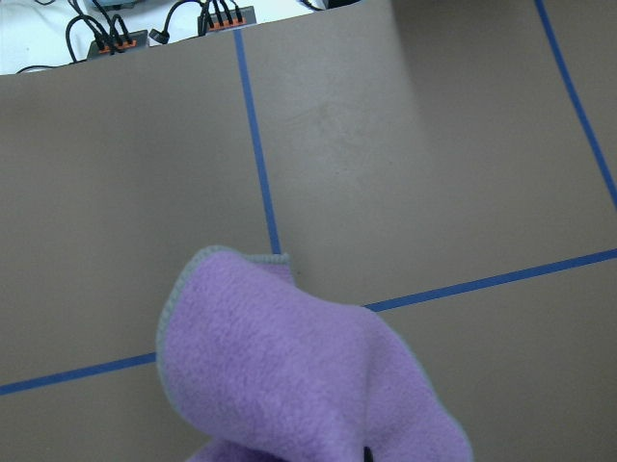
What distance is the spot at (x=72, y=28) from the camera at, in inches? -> Roughly 35.1 inches.
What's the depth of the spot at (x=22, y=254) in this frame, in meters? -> 0.529 meters from the camera.
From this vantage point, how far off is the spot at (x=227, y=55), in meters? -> I'd say 0.587 meters.
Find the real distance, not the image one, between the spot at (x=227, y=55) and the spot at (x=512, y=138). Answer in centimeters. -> Looks like 38.1 centimeters.
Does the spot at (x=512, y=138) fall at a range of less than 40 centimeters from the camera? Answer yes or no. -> no
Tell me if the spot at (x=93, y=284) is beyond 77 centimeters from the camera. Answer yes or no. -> no
